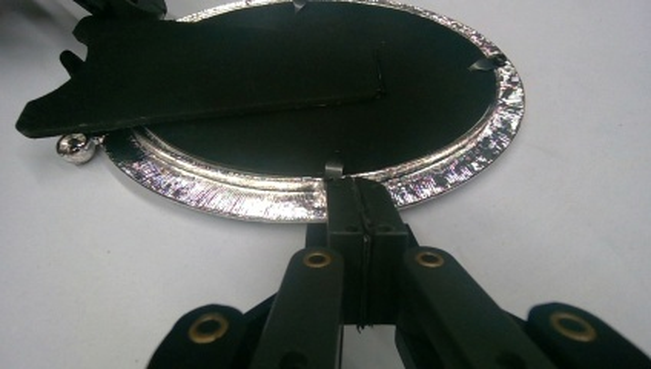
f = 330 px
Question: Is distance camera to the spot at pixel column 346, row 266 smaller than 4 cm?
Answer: no

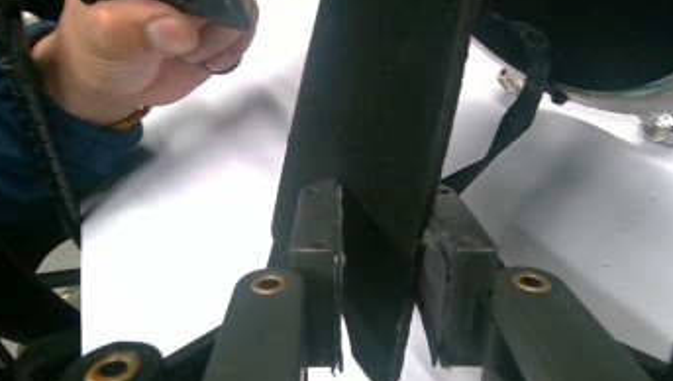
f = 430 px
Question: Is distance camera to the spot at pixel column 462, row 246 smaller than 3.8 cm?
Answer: no

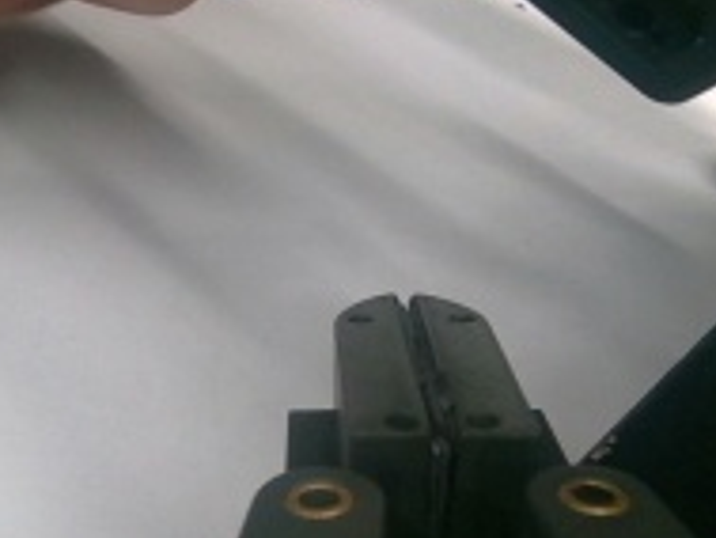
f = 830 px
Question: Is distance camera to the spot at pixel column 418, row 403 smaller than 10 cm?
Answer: yes

